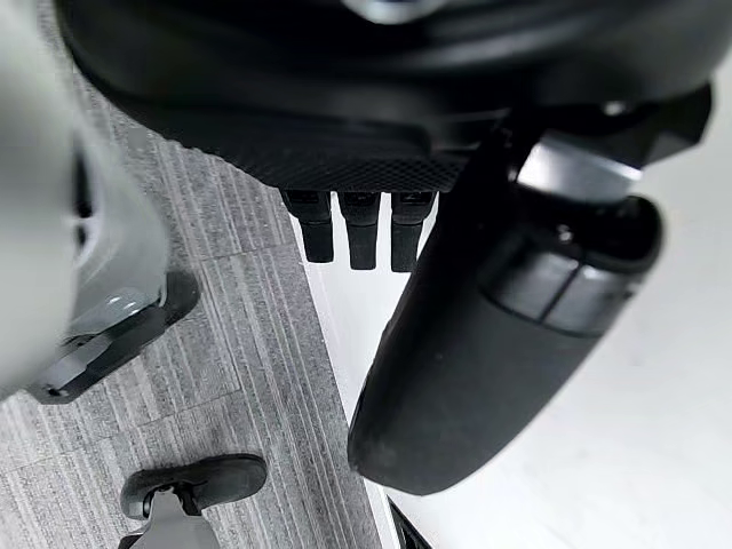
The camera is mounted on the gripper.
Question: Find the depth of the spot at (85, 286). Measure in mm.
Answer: Around 175 millimeters.

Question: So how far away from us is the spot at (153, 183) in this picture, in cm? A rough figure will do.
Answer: 53 centimeters, roughly.

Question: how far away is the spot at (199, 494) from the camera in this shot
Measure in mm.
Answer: I'd say 523 millimeters.

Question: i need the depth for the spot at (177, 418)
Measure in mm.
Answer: Maybe 544 millimeters.

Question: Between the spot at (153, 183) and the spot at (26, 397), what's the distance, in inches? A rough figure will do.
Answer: 14 inches

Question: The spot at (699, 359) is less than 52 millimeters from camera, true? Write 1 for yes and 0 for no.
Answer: 0

